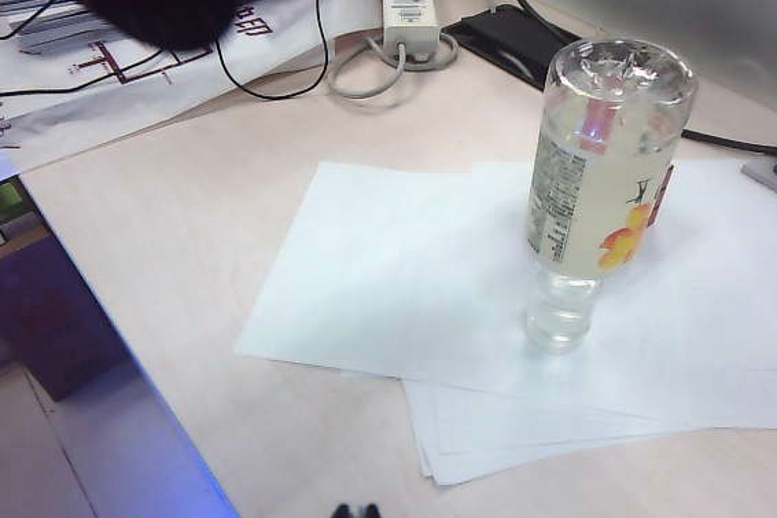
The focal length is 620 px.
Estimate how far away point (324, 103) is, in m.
0.626
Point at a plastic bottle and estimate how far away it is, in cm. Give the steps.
Position in the image: (600, 175)
Endpoints: (531, 180), (653, 211)
Apparent span = √((653 - 531)² + (211 - 180)²) = 126 px
Physical span ≈ 6.3 cm
Depth = focal length · physical span / apparent span = 620 · 6.3 / 126 = 31.0 cm
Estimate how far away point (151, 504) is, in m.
1.126
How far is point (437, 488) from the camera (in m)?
0.359
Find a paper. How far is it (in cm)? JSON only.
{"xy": [407, 272], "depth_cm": 47.0}
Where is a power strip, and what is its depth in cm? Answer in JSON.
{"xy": [412, 6], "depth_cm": 67.3}
